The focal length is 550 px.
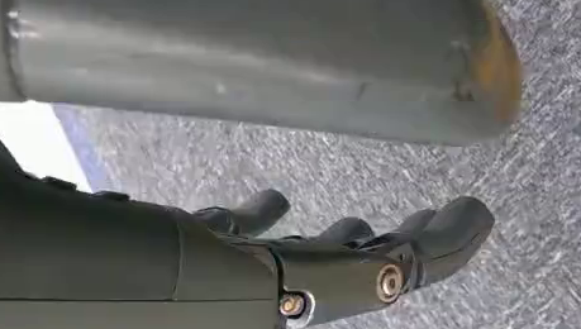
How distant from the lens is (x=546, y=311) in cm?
57.6

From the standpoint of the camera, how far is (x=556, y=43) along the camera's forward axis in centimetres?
52.8

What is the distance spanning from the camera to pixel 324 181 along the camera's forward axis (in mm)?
781

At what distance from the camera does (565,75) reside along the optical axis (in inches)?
20.74

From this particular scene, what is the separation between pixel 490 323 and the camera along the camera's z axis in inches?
24.64

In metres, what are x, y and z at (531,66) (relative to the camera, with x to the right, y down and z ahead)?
(0.253, -0.103, 0.550)

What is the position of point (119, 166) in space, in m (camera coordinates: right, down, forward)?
(-0.356, 0.003, 1.189)

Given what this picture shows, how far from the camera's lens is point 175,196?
1060mm

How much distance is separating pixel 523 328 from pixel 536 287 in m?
0.052

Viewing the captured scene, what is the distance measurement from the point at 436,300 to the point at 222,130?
0.449 meters

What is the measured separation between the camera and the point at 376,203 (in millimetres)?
722

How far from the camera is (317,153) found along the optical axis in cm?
78.3

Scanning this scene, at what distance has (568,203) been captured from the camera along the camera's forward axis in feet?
1.780

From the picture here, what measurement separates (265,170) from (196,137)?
179mm

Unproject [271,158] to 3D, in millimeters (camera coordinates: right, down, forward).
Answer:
(-27, -10, 854)
